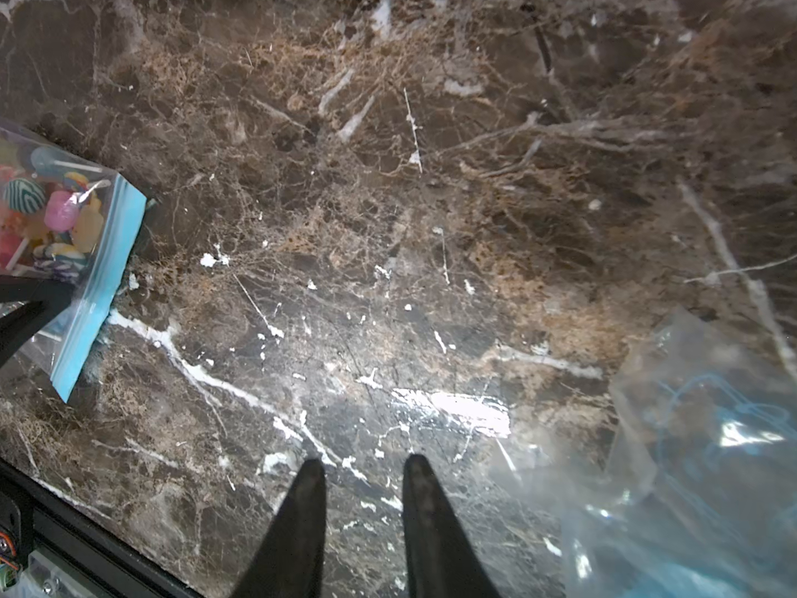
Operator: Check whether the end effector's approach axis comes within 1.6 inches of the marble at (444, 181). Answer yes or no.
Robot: No
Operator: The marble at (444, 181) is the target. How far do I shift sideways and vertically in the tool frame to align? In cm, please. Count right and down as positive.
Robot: 3.4, -4.5
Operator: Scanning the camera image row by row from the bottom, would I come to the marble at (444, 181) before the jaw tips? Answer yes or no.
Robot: No
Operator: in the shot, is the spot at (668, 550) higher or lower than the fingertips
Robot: Lower
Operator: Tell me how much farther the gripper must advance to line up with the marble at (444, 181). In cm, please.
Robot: 9.9
